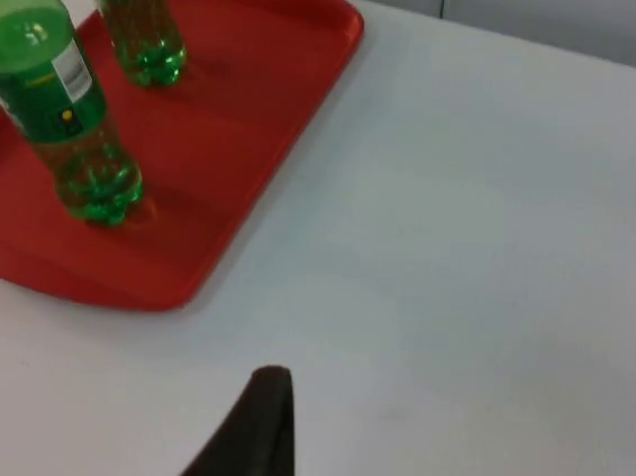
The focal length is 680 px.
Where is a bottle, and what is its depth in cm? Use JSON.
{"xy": [20, 35], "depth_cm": 40.4}
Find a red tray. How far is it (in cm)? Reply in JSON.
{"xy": [272, 38], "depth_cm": 65.2}
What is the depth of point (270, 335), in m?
0.47
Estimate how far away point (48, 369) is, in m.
0.47
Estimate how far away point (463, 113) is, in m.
0.58
